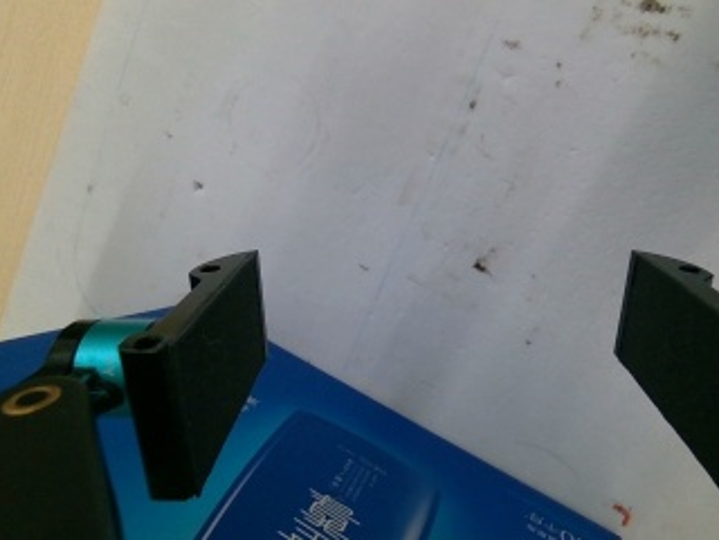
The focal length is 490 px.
In camera coordinates, the spot at (439,165) has a depth of 0.233 m.
In camera coordinates, the spot at (497,232) has a depth of 0.228 m.
In camera coordinates, the spot at (225,192) has a depth of 0.267 m.
